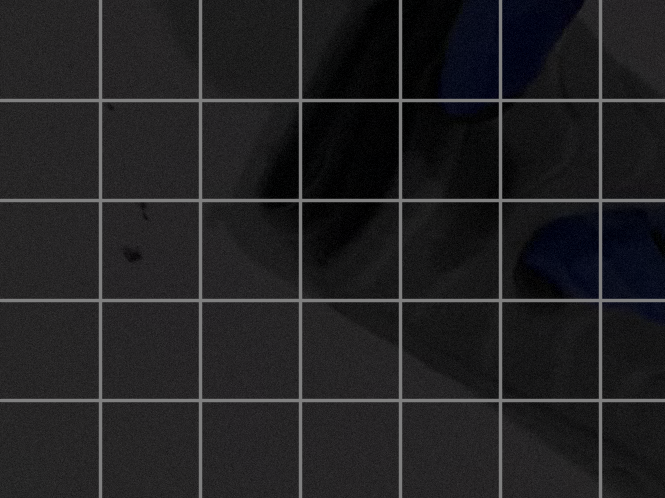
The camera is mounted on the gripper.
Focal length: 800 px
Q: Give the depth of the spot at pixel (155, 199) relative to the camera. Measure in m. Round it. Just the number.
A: 0.17
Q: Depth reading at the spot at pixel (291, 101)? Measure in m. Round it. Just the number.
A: 0.19
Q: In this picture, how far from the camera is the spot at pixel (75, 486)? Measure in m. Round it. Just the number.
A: 0.16
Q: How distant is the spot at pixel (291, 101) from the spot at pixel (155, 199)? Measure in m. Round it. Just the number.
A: 0.04
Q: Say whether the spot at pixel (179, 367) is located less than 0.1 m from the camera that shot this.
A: No.
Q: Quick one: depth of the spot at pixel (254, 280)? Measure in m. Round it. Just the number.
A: 0.18
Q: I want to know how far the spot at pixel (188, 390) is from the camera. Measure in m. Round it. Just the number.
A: 0.17
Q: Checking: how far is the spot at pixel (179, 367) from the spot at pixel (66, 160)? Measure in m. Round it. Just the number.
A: 0.05
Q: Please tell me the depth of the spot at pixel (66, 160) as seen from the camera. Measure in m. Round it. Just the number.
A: 0.16
